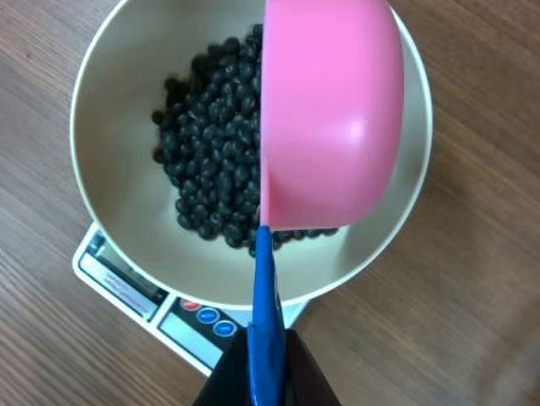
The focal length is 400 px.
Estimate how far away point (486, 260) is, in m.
0.266
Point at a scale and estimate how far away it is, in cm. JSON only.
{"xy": [195, 327], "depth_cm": 26.9}
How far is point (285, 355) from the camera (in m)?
0.076
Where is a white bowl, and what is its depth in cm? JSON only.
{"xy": [169, 20], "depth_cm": 20.8}
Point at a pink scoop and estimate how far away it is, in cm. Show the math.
Pixel: (334, 84)
Edges: (261, 107), (402, 107)
Apparent size = 402 - 261 = 141 px
Physical size ~ 4.0 cm
Depth = focal length * physical size / apparent size = 400 * 4.0 / 141 = 11.3 cm
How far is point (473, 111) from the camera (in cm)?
26.7
